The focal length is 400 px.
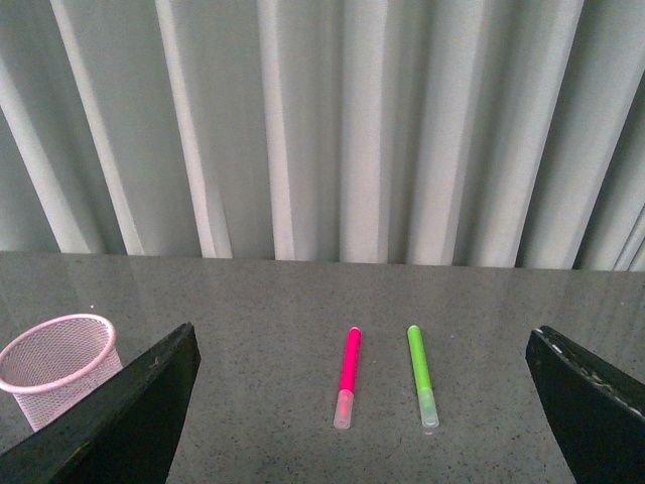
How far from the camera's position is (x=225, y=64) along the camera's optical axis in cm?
54.3

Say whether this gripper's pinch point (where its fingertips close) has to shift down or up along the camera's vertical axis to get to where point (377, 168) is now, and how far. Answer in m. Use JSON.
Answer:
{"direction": "up", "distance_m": 0.133}

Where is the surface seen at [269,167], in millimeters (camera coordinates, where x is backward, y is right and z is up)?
(-588, -78, 116)

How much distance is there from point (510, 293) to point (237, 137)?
1.509ft

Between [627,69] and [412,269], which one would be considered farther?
[412,269]

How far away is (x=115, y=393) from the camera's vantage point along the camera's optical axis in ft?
0.240

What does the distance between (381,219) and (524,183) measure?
20.7 centimetres

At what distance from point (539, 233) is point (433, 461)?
0.417 metres

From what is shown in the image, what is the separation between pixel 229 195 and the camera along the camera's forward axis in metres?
0.628

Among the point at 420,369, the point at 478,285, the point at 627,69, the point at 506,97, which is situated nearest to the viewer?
the point at 420,369

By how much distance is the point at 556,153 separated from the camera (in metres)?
0.559

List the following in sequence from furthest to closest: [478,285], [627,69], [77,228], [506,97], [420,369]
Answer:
[77,228] → [478,285] → [506,97] → [627,69] → [420,369]

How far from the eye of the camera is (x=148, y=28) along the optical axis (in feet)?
1.750

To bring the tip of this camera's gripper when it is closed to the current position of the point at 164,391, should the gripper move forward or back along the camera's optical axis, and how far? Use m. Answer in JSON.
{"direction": "back", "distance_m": 0.017}

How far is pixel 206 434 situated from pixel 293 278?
27.5 centimetres

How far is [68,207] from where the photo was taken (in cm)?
63.7

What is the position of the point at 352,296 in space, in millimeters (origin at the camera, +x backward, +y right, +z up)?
(-573, 41, -71)

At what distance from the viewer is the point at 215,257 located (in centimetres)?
67.0

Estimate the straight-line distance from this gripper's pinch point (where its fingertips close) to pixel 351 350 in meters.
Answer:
0.373

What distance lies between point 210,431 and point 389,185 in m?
0.400

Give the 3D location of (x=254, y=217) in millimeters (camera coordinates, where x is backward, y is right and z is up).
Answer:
(-671, -114, 50)

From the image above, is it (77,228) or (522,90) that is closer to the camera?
(522,90)

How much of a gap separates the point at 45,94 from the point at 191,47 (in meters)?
0.240

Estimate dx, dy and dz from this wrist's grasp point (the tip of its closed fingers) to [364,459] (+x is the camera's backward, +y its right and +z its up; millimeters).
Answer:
(-256, 29, -167)

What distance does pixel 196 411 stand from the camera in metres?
0.403

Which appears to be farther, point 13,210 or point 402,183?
point 13,210

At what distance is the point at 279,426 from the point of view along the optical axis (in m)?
0.388
